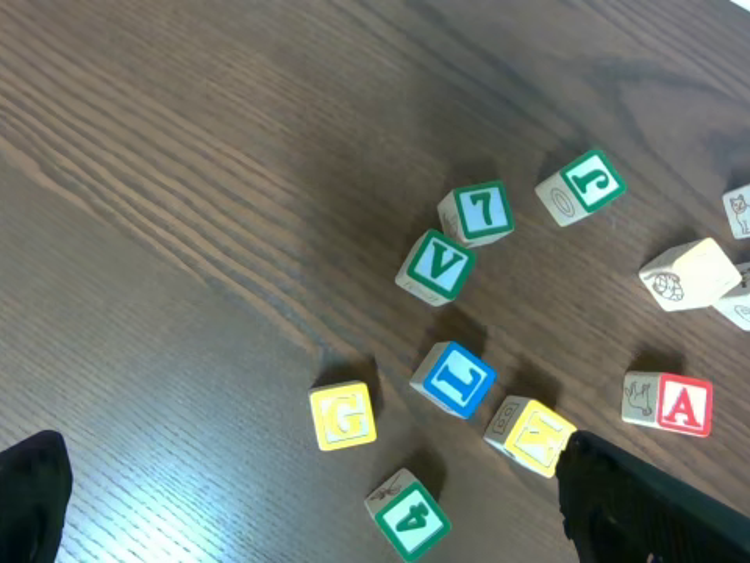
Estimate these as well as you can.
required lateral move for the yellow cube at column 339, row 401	right
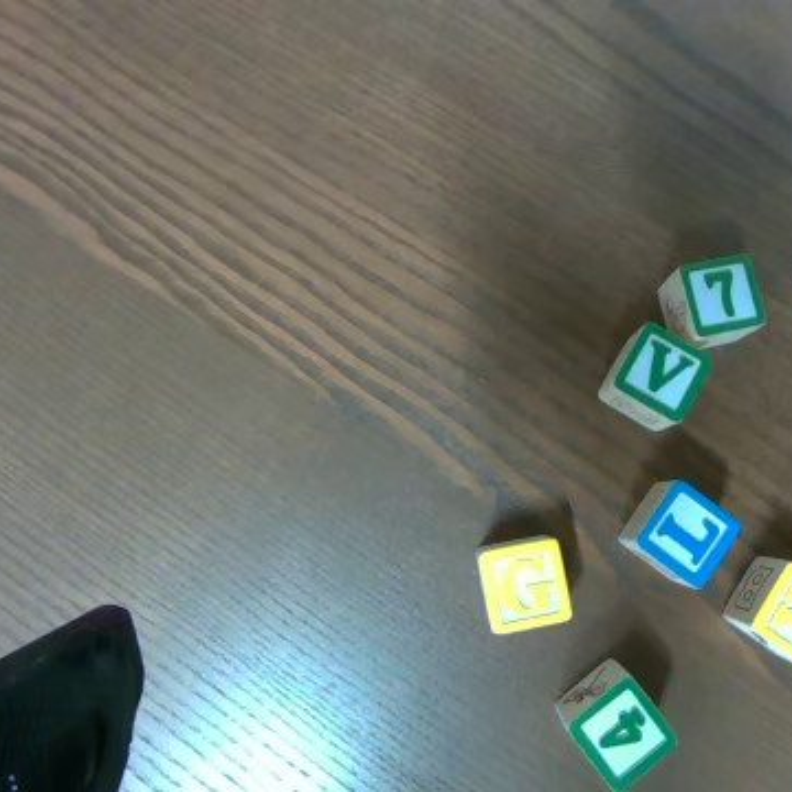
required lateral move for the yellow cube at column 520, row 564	right
